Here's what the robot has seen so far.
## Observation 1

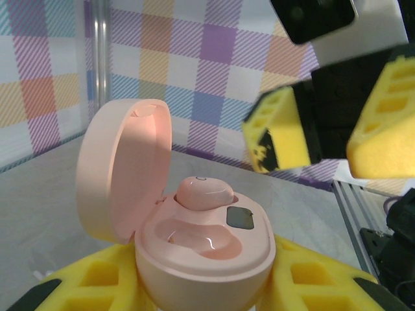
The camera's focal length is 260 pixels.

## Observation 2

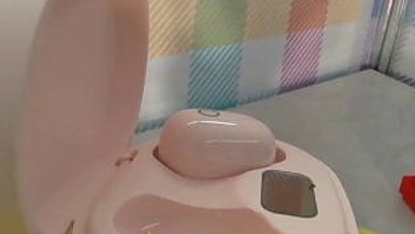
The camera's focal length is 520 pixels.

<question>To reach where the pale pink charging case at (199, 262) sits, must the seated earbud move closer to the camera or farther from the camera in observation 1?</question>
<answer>closer</answer>
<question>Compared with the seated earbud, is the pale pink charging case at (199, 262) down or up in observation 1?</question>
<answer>down</answer>
